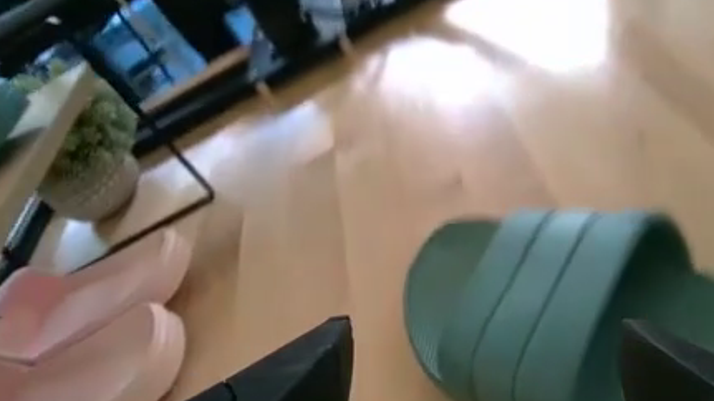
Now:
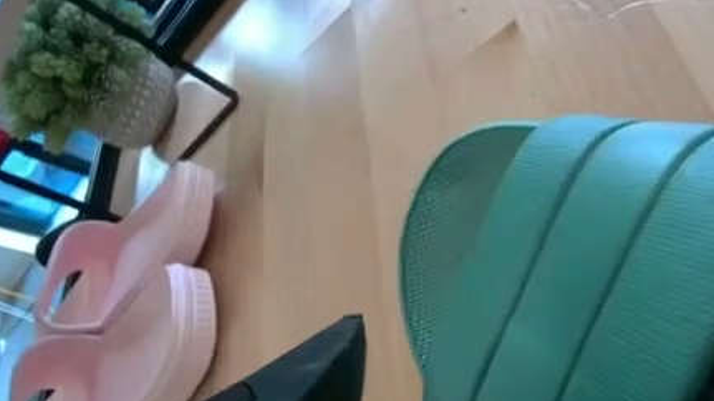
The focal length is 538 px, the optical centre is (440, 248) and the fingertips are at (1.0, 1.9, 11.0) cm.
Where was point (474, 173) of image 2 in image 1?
[463, 240]
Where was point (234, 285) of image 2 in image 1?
[201, 329]
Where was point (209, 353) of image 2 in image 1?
[172, 379]
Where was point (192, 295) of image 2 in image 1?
[169, 328]
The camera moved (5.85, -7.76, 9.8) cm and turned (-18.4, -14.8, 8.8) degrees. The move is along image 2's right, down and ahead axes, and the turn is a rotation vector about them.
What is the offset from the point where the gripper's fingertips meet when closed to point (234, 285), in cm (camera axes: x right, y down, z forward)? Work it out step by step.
Match in image 1: (201, 329)
Lens distortion: small
With the camera's turn undone = (201, 329) rotated by (18.4, 14.8, -8.8) degrees = (355, 178)
Disparity in x = 355 - 234 = 121 px
Pixels from centre = 355 - 440 = -85 px
Depth = (focal length * move right - pixels from centre * move ahead) / disparity = (538 * 5.85 - (-85) * 9.8) / 121 = (3147.3 - (-833)) / 121 = 3980.3 / 121 = 32.9 cm
Right of the camera = (x - centre x) * depth / focal length = (234 - 440) * 32.9 / 538 = -12.6 cm
Down from the camera = (y - centre y) * depth / focal length = (285 - 248) * 32.9 / 538 = 2.3 cm
From the fingertips = (right, down, depth) - fingertips = (-12.6, 2.3, 32.9) - (1.0, 1.9, 11.0) = (-13.6, 0.4, 21.9) cm
Is that point where the fingertips would close? no
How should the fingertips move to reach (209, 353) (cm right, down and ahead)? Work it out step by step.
Match in image 1: (172, 379)
Lens distortion: small
With the camera's turn undone = (172, 379) rotated by (18.4, 14.8, -8.8) degrees = (342, 225)
Disparity in x = 342 - 209 = 133 px
Pixels from centre = 342 - 440 = -98 px
Depth = (focal length * move right - pixels from centre * move ahead) / disparity = (538 * 5.85 - (-98) * 9.8) / 133 = (3147.3 - (-960.4)) / 133 = 4107.7 / 133 = 30.9 cm
Right of the camera = (x - centre x) * depth / focal length = (209 - 440) * 30.9 / 538 = -13.3 cm
Down from the camera = (y - centre y) * depth / focal length = (353 - 248) * 30.9 / 538 = 6.0 cm
From the fingertips = (right, down, depth) - fingertips = (-13.3, 6.0, 30.9) - (1.0, 1.9, 11.0) = (-14.3, 4.1, 19.9) cm
Is that point where the fingertips would close? no
